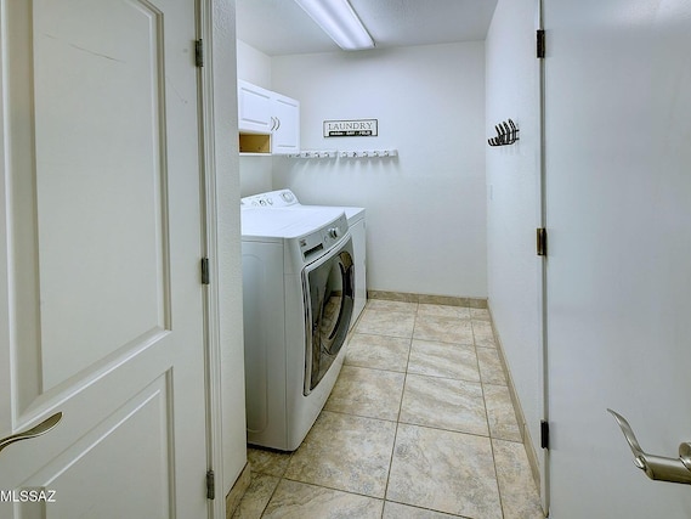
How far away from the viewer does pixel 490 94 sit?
3379 mm

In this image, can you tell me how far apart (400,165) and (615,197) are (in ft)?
10.9

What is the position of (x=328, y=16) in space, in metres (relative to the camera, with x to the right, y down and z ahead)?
(-0.12, -1.72, 2.95)

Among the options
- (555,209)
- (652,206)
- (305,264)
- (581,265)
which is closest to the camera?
(652,206)

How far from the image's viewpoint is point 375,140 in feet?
13.4

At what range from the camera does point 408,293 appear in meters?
4.22

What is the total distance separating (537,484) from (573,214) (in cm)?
120

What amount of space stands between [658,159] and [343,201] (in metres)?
3.62

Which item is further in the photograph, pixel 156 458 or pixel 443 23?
pixel 443 23

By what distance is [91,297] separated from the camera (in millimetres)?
892

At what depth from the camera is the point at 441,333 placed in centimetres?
344

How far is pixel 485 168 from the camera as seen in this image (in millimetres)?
3847

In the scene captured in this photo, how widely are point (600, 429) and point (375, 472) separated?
43.5 inches

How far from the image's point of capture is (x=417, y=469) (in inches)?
72.2

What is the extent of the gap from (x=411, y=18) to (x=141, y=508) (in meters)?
3.34

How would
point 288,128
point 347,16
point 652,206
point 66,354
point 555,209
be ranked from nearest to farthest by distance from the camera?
1. point 652,206
2. point 66,354
3. point 555,209
4. point 347,16
5. point 288,128

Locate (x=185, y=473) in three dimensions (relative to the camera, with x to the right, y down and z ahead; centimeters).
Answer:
(-49, 65, 126)

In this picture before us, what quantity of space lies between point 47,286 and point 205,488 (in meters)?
0.94

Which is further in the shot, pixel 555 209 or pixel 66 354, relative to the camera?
pixel 555 209

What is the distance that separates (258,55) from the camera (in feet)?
12.9

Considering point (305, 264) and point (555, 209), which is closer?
point (555, 209)

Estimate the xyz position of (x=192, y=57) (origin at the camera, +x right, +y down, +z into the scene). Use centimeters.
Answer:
(-47, -61, 126)

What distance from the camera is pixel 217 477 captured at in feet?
4.67
